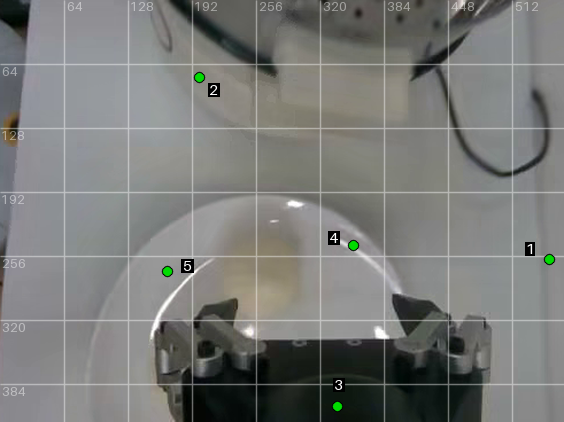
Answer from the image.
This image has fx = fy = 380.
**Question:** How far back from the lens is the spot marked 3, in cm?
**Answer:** 12.3

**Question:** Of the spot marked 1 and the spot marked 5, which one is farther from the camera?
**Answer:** spot marked 1

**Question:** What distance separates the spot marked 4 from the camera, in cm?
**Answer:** 38.9

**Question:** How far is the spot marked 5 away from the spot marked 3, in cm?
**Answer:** 26.4

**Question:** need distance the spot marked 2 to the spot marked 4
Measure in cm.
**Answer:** 22.1

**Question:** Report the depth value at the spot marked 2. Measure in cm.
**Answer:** 35.3

